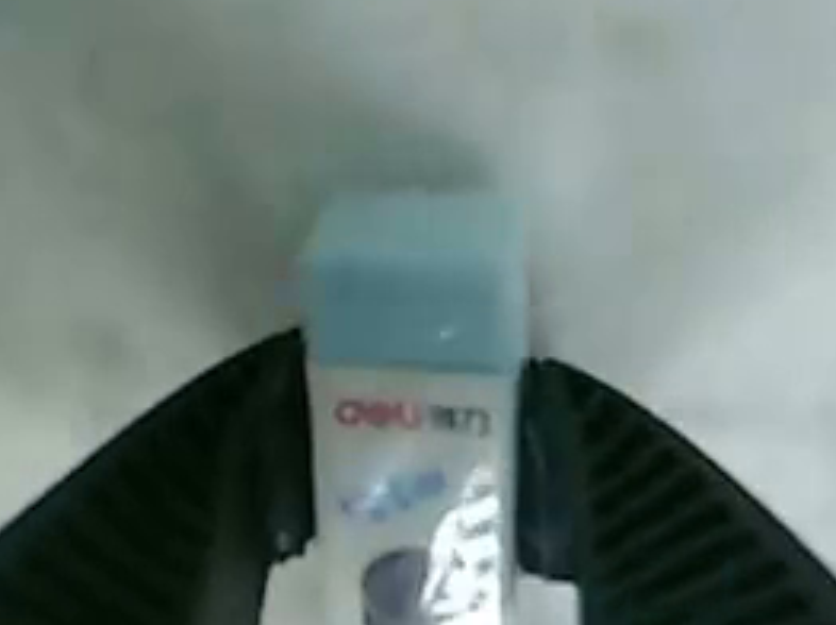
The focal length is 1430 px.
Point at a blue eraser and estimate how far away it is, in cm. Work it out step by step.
Pixel: (410, 279)
Opposite edges: (300, 275), (524, 285)
Apparent span = √((524 − 300)² + (285 − 275)²) = 224 px
Physical span ≈ 1.9 cm
Distance = focal length × physical span ÷ apparent span = 1430 × 1.9 ÷ 224 = 12.1 cm
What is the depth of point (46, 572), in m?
0.098
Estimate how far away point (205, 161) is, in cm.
13.7
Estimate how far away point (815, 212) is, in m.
0.140
